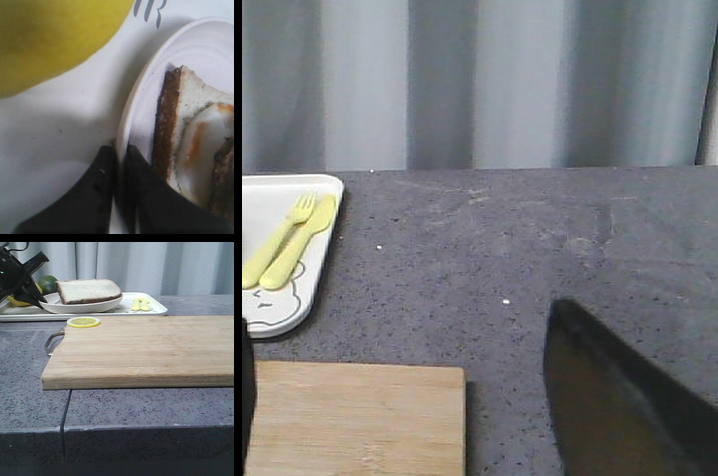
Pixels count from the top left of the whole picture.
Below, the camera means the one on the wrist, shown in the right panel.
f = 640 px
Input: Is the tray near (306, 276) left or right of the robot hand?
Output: left
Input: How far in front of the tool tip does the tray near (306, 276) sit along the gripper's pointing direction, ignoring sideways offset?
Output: 384 mm
